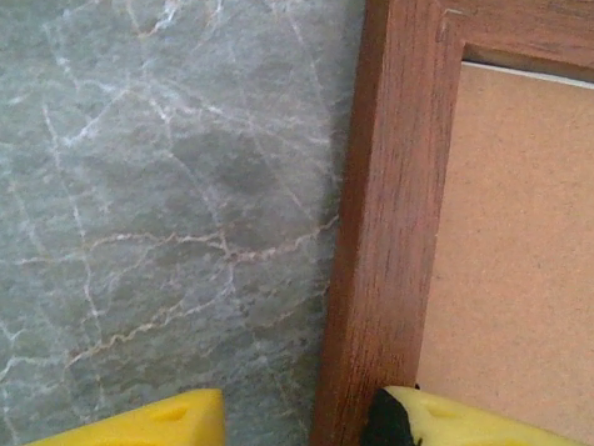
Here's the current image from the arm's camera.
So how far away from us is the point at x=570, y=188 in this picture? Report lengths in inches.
4.2 inches
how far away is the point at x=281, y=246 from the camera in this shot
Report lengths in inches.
3.9 inches
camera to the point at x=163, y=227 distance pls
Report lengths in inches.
3.8 inches
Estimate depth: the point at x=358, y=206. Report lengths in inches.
3.6 inches
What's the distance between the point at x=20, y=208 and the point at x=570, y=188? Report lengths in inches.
4.4 inches
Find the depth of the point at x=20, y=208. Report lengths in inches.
3.6 inches
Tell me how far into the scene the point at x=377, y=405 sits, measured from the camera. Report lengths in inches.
3.5 inches
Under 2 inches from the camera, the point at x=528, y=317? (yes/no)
no
